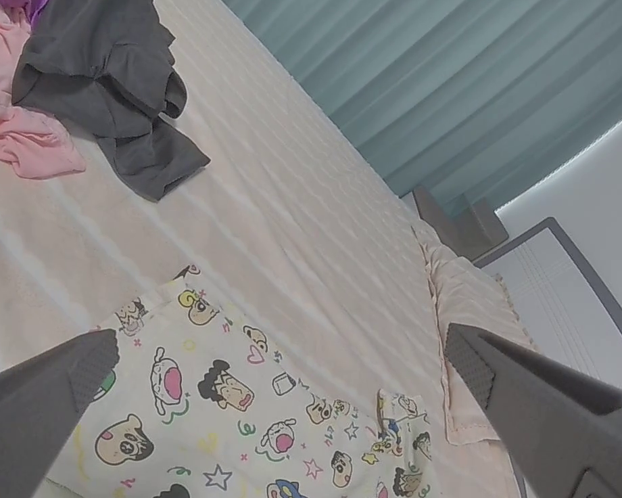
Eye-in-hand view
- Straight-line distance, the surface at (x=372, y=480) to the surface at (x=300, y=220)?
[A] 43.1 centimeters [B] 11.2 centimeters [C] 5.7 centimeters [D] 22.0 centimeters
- [A]
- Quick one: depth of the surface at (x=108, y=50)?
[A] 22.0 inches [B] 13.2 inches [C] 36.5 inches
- [B]
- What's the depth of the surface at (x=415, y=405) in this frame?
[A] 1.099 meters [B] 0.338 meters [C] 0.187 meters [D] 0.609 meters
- [D]
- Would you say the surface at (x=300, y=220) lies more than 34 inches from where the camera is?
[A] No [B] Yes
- [A]
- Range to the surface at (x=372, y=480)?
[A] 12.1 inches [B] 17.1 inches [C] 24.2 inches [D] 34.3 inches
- [B]
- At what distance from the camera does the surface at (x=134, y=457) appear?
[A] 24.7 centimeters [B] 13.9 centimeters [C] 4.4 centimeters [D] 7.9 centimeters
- [A]
